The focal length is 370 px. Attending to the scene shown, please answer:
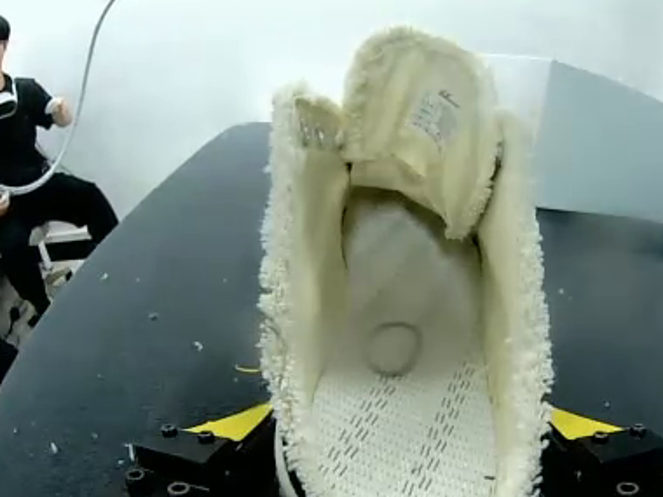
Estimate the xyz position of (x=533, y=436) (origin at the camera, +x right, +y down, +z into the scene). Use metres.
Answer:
(0.043, 0.042, 0.064)

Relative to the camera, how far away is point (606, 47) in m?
1.128

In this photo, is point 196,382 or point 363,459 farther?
point 196,382

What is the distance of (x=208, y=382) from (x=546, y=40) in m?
1.694

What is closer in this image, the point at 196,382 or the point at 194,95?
the point at 196,382

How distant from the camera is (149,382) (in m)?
0.136

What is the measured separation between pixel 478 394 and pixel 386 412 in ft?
0.099

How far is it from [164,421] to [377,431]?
0.083 metres

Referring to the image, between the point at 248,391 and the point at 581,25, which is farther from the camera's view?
the point at 581,25

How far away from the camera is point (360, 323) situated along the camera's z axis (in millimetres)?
141

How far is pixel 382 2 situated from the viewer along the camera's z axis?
3.958 ft

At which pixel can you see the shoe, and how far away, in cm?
(407, 372), 11.6 cm

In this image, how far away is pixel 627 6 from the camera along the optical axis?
99.8 centimetres

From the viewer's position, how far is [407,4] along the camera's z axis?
47.41 inches

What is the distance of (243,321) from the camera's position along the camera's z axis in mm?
170

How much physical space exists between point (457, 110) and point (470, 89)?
0.040 ft

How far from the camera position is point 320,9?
48.33 inches

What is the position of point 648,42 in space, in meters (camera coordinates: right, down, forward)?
(1.393, -1.046, 1.039)
